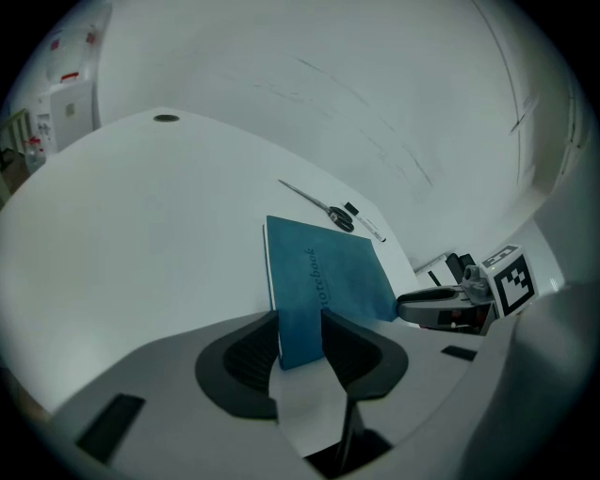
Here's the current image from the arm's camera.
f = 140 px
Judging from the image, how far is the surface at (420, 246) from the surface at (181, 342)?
~66.3 in

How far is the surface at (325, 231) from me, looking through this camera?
~6.8 in

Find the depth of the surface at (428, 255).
~52.1 in

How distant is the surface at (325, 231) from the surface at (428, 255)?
~73.5 in

